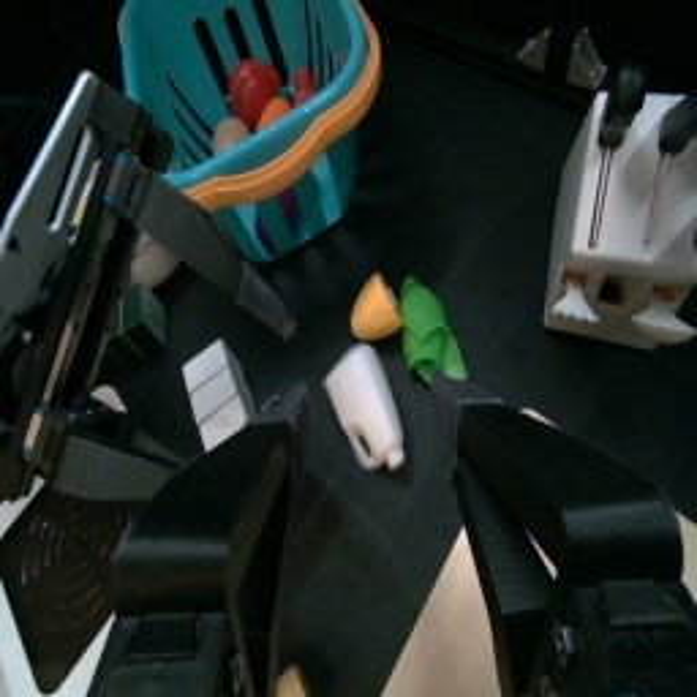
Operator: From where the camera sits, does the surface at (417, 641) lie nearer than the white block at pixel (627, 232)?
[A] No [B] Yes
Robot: B
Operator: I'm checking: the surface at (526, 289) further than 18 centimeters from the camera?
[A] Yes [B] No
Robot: A
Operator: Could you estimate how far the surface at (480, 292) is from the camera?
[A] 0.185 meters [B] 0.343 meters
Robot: B
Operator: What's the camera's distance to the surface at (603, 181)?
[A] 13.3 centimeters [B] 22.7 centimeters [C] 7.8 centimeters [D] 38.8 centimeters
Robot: B
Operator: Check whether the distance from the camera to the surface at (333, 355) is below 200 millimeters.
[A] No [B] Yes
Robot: A
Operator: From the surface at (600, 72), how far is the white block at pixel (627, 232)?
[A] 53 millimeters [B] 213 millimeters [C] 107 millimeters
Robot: B
